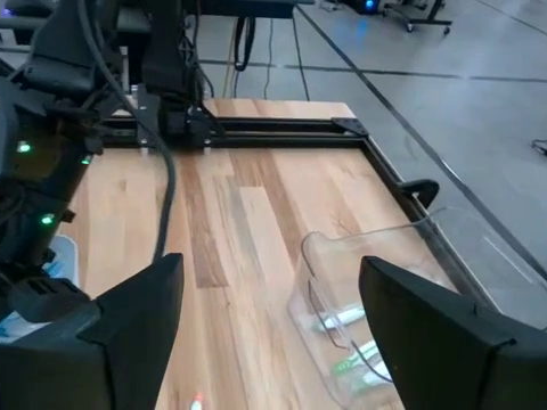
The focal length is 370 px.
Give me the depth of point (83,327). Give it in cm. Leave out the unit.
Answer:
5.9
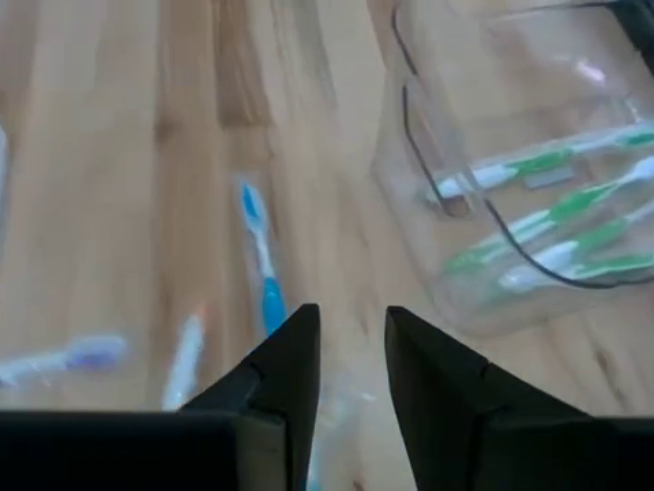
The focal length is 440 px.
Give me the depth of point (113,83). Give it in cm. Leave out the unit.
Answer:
32.0
